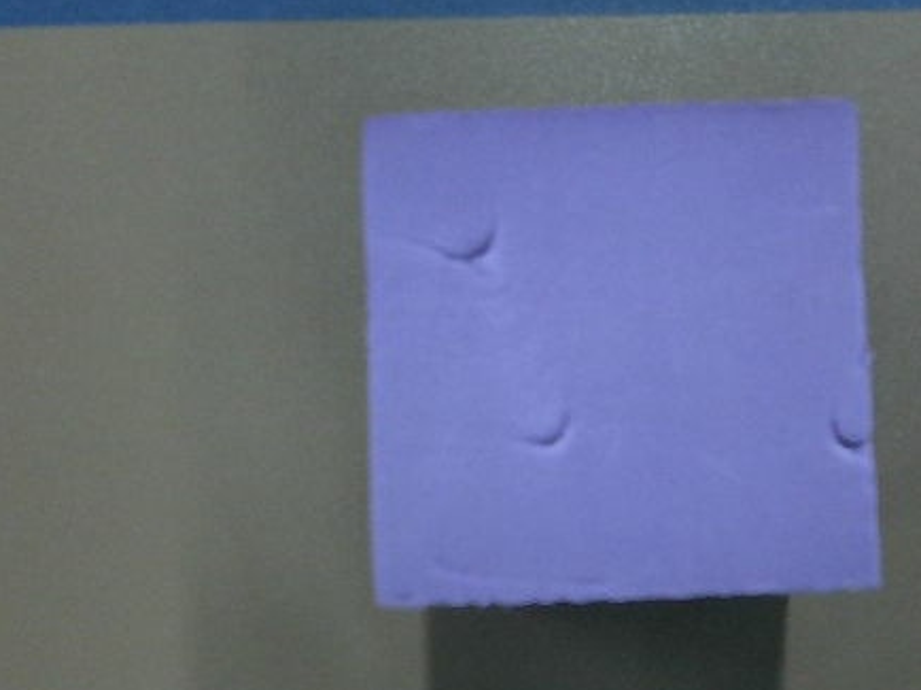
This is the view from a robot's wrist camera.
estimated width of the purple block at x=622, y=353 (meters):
0.06
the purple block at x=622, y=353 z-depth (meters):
0.12
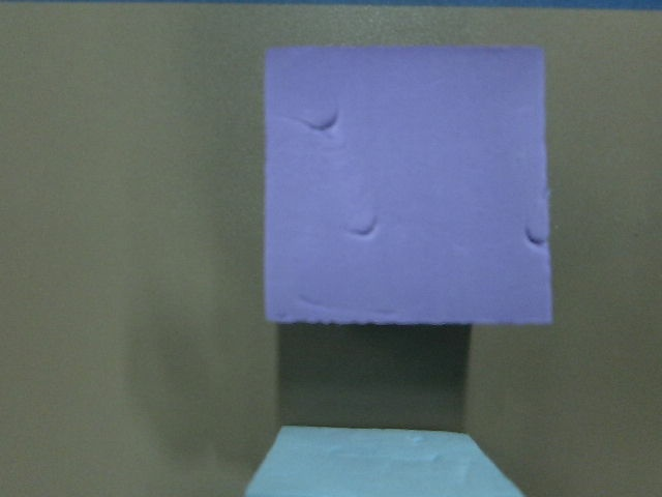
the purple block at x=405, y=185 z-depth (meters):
0.10
